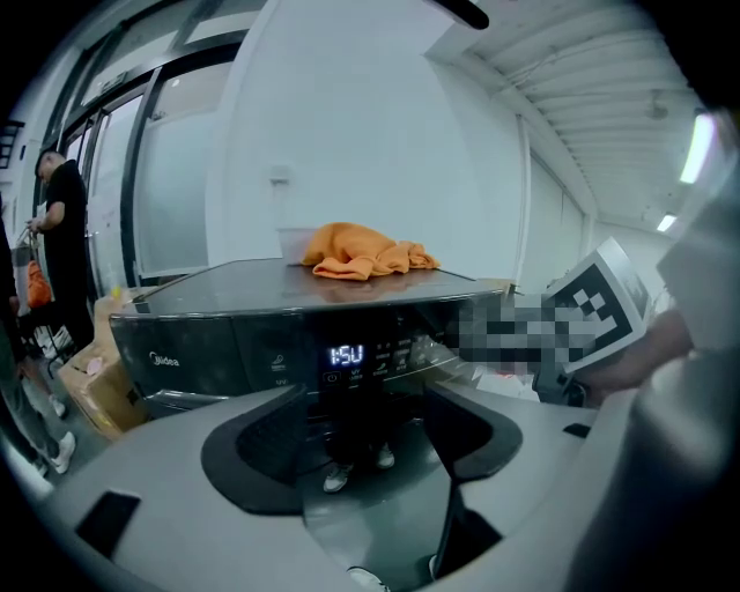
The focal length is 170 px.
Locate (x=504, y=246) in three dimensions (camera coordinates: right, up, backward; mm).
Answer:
(1175, 449, -1260)

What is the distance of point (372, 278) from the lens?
0.937 ft

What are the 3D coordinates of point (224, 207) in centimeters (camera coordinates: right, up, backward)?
(-69.6, 44.1, -64.7)

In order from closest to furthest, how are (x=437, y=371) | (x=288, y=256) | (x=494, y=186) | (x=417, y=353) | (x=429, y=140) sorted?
(x=417, y=353) → (x=437, y=371) → (x=288, y=256) → (x=429, y=140) → (x=494, y=186)

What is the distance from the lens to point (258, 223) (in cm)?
72.8

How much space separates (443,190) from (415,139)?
34.8 cm

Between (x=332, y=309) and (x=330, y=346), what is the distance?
1.44 inches

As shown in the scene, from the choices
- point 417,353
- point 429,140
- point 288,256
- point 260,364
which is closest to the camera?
point 260,364

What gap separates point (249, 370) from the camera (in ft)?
0.461

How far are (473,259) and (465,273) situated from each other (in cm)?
12.5

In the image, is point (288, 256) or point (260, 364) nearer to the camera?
point (260, 364)

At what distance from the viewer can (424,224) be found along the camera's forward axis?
978 mm

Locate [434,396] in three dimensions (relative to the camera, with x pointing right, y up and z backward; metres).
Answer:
(0.030, -0.045, -0.071)

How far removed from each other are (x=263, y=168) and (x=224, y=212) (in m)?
0.281

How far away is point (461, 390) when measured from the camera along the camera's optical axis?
2.65 inches

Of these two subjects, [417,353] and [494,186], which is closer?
[417,353]

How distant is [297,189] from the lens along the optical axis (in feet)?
2.402

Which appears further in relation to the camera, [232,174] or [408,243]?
[232,174]

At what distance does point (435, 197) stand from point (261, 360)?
3.797 feet

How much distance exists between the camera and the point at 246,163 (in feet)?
2.012

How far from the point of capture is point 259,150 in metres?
0.611

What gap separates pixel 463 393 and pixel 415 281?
0.225 metres

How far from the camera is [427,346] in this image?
0.204m
